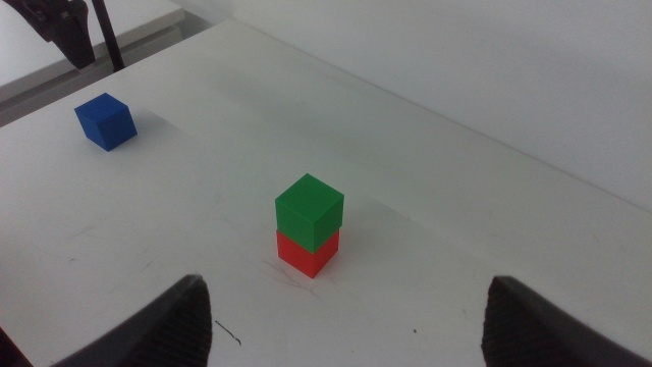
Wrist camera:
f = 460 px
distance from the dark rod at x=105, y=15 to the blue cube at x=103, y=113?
The distance from the dark rod at x=105, y=15 to the blue cube at x=103, y=113 is 0.248 meters.
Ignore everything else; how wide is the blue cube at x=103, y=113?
The width of the blue cube at x=103, y=113 is 0.069 meters.
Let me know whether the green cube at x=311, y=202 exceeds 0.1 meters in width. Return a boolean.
false
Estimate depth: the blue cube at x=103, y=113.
Relative to the camera, the blue cube at x=103, y=113 sits at a depth of 0.608 meters.
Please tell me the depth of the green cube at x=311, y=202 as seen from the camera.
Along the camera's viewing axis, the green cube at x=311, y=202 is 0.453 meters out.
